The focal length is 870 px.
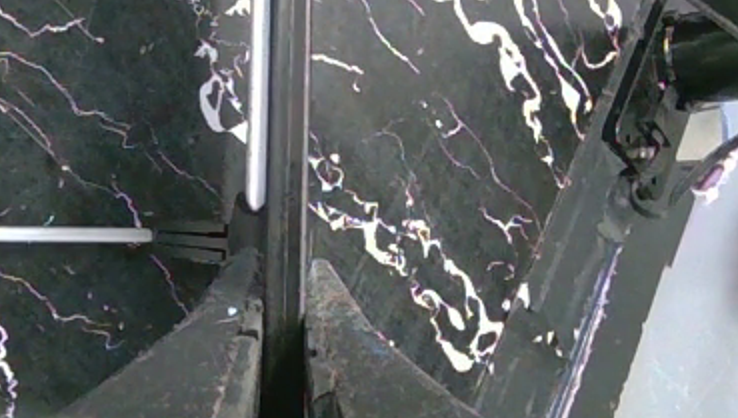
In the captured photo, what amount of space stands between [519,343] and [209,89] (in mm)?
233

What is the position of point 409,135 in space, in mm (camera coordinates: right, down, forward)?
(18, -35, 413)

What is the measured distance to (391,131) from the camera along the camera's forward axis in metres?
0.404

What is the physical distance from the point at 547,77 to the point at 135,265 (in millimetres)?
285

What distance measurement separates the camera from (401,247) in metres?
0.408

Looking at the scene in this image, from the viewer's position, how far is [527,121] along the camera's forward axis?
484mm

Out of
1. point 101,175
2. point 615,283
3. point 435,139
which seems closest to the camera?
point 101,175

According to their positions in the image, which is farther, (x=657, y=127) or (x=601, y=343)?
(x=657, y=127)

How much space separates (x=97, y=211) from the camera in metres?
0.295

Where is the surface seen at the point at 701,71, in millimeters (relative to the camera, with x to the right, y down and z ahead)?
(214, -90, 574)

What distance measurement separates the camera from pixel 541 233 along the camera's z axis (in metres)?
0.491

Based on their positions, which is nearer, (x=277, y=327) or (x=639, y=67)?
(x=277, y=327)

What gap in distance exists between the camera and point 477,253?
0.449 metres

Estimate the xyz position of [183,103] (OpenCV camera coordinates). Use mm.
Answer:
(-71, -40, 322)

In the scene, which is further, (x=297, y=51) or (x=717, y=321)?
(x=717, y=321)

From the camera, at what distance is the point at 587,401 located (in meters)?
0.520

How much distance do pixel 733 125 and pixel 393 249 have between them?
378 mm

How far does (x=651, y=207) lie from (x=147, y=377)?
0.517 meters

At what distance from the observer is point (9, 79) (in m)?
0.272

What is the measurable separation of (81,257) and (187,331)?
0.660 ft

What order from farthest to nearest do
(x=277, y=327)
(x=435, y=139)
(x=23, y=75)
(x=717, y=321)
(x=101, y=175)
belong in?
(x=717, y=321)
(x=435, y=139)
(x=101, y=175)
(x=23, y=75)
(x=277, y=327)

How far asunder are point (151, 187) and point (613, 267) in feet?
1.081

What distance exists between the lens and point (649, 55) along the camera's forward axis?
569 mm
